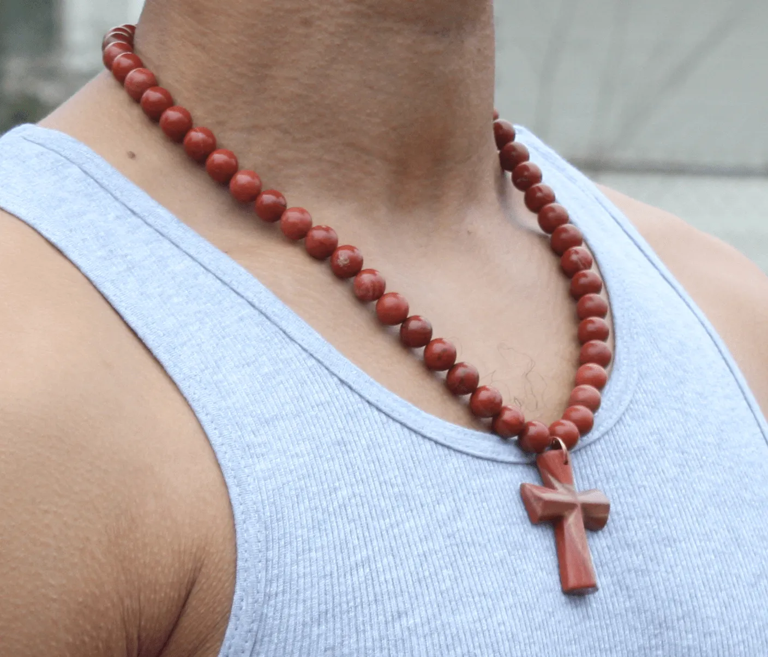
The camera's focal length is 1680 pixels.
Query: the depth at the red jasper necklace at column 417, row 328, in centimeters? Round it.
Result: 52 cm.
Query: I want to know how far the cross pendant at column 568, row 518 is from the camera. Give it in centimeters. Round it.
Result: 48 cm.
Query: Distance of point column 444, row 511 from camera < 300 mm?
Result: Nope.
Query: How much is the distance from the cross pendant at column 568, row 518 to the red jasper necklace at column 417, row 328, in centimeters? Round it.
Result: 8 cm.
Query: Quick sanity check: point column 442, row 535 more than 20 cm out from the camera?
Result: Yep.
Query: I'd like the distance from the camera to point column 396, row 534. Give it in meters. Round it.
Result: 0.47 m.
